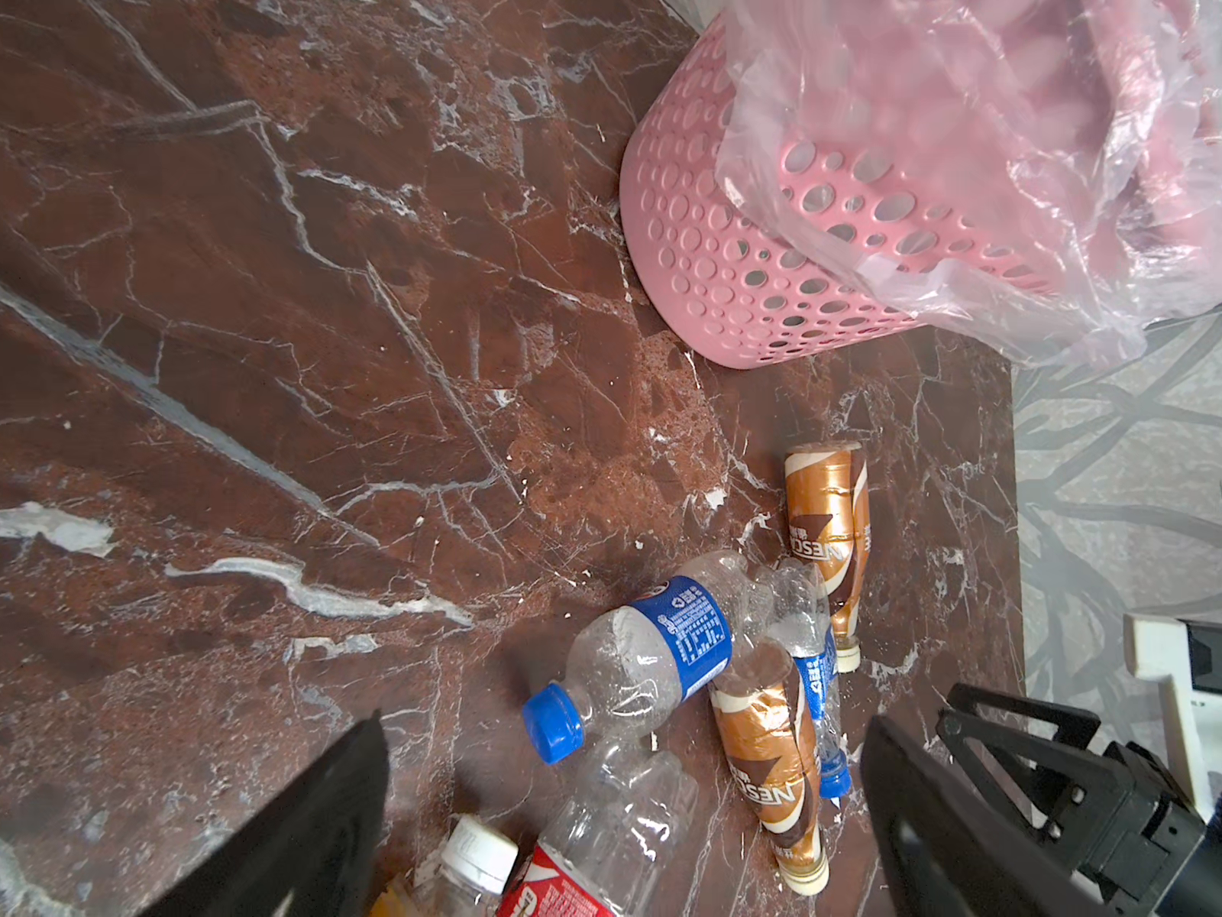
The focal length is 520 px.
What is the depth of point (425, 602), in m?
0.255
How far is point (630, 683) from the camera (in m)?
0.252
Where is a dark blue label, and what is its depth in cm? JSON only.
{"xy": [684, 613], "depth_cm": 28.1}
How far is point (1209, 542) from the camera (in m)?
0.594
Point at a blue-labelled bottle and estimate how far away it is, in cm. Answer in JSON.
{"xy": [654, 647], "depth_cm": 26.3}
